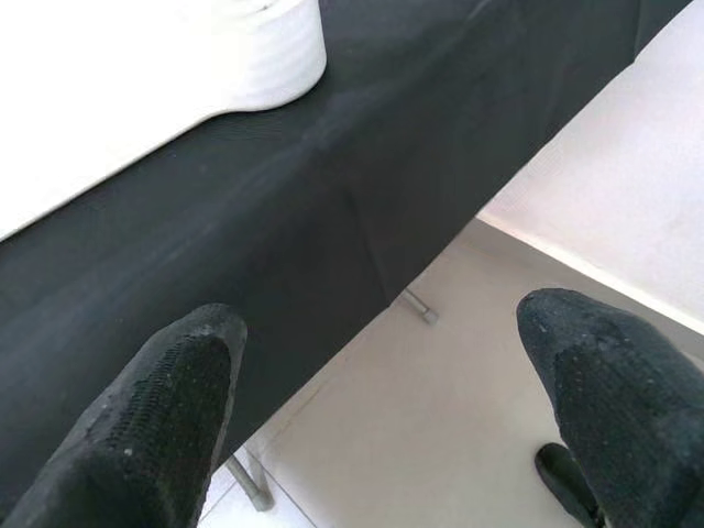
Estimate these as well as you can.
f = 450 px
What depth would a depth sensor at the camera report for the spot at pixel column 337, row 416? No need to be exact. 34 inches
How much farther into the scene does the spot at pixel column 295, row 86 lie than the spot at pixel column 119, row 312? No need to be exact. 2 inches
Which lies at the greater depth: the spot at pixel column 157, row 199 or the spot at pixel column 125, row 399? the spot at pixel column 157, row 199
